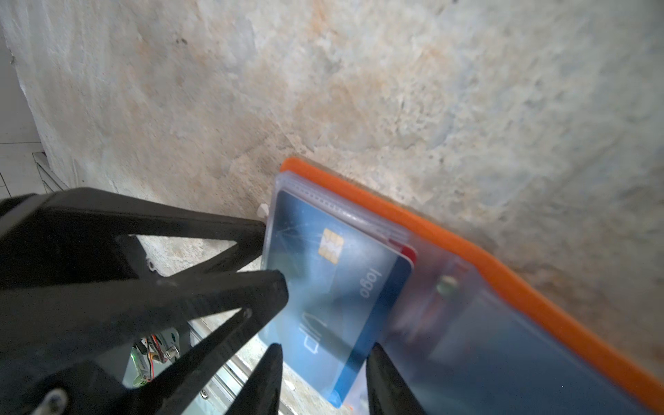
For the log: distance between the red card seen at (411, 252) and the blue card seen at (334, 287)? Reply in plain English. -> Best guess: 31 millimetres.
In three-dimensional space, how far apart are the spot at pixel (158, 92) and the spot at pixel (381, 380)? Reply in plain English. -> Estimated: 172 millimetres.
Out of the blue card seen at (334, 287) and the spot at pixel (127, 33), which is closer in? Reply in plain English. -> The blue card seen at (334, 287) is closer.
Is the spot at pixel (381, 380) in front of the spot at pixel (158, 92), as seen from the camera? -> Yes.
